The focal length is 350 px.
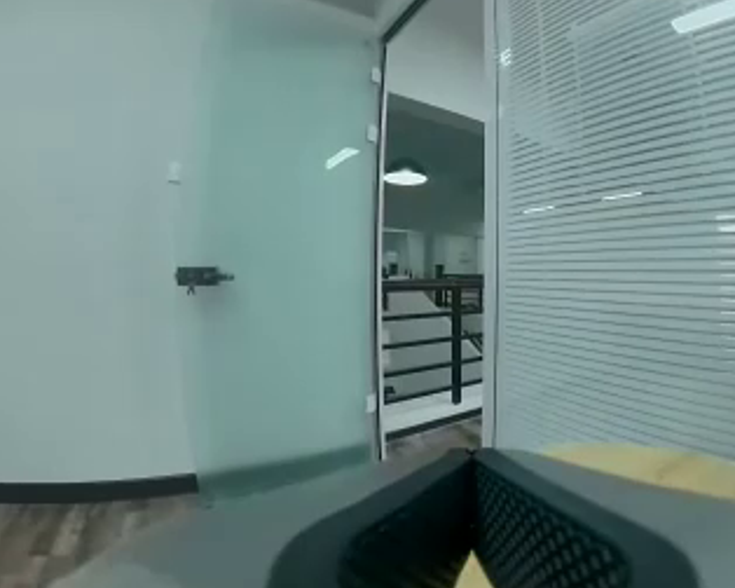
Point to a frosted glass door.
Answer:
[286, 270]

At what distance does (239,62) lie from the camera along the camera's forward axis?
4.714 ft

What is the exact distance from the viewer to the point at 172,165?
1.404 m

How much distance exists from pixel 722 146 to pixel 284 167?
156.3cm

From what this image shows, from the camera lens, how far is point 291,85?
1526 mm

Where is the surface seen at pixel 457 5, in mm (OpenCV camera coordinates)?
(451, -1726, 1678)

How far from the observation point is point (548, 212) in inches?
30.48

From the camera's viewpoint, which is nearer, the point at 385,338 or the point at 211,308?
the point at 211,308

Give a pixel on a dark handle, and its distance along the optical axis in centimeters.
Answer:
(197,279), 141.2 centimeters

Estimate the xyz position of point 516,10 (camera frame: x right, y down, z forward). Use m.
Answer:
(0.403, -0.860, 0.806)

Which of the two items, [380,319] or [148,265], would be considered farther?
[380,319]

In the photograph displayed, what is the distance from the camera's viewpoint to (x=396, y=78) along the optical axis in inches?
72.75

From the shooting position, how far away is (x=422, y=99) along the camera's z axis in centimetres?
197.6

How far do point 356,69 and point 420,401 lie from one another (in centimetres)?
199.5

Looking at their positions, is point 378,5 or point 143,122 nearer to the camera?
point 143,122

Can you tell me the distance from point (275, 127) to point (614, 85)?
138.0 cm

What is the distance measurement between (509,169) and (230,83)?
1.299 meters

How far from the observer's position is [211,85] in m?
1.410

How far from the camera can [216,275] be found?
4.790 ft
